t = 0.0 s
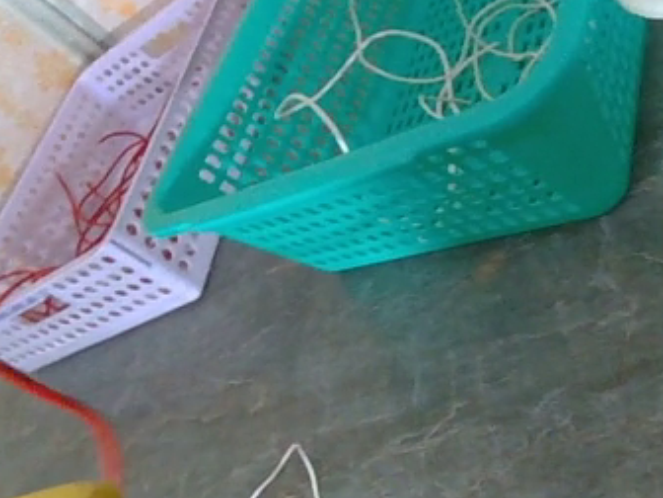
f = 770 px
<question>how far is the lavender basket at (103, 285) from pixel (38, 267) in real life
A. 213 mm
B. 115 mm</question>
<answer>A.</answer>
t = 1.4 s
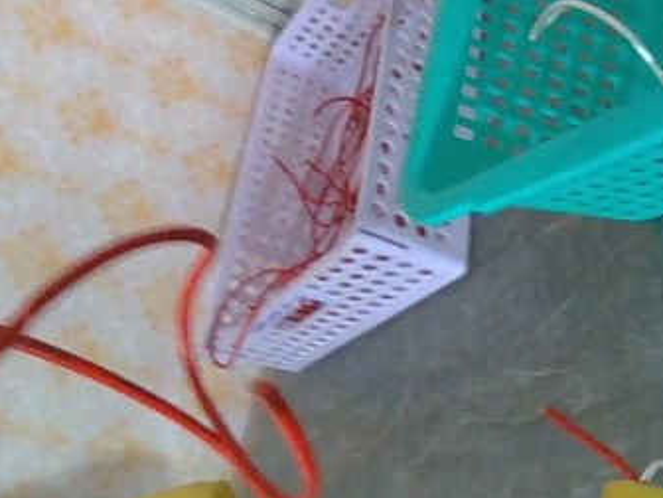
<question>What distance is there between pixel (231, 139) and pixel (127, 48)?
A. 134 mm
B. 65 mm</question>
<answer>A.</answer>
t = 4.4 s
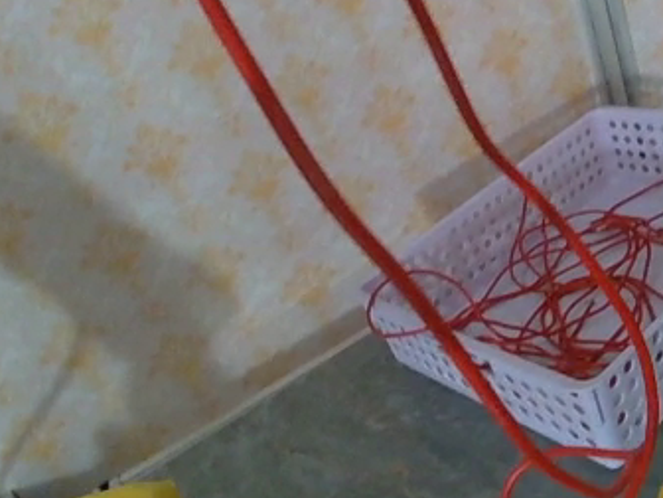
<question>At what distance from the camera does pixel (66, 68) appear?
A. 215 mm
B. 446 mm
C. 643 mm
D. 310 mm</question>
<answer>C.</answer>
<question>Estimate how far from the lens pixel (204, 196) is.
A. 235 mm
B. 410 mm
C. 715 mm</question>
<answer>C.</answer>
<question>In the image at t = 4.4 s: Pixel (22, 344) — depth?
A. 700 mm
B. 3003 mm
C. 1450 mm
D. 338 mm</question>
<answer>A.</answer>
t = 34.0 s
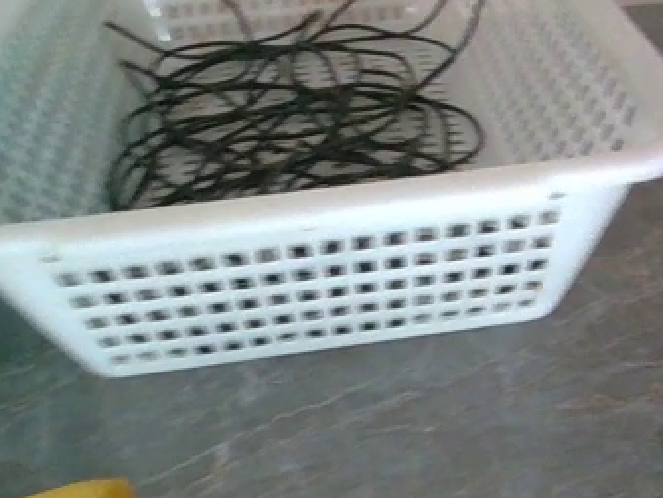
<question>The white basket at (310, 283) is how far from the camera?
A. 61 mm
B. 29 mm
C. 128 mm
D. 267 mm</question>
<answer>D.</answer>
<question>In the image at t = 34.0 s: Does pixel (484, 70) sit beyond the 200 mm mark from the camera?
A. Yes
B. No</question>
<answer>A.</answer>
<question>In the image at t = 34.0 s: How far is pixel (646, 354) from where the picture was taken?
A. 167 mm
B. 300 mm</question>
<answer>B.</answer>
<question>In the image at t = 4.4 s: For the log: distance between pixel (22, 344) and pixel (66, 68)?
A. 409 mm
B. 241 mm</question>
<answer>B.</answer>
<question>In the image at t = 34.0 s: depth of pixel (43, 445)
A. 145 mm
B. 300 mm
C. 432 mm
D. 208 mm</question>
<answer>B.</answer>
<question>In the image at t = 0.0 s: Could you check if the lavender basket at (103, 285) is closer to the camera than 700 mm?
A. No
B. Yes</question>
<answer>B.</answer>
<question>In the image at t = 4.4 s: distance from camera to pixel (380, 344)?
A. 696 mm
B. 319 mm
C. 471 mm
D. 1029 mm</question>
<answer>A.</answer>
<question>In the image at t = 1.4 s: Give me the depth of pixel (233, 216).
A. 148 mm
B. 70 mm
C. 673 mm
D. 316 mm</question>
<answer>C.</answer>
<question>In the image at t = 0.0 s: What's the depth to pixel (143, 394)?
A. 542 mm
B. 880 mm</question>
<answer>A.</answer>
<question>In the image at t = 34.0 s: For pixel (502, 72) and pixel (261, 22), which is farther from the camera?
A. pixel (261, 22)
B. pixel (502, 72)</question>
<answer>A.</answer>
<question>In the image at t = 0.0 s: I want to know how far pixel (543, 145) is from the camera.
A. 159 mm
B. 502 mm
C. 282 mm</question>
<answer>C.</answer>
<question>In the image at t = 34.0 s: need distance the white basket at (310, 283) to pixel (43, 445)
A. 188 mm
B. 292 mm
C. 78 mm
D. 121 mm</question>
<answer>D.</answer>
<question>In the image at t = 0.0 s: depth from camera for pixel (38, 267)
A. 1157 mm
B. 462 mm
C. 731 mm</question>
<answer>C.</answer>
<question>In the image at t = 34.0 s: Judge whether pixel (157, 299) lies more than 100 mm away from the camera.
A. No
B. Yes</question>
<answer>B.</answer>
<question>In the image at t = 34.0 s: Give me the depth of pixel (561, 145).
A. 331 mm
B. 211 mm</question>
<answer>A.</answer>
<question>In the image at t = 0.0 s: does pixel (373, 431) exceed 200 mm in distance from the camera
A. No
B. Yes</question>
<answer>B.</answer>
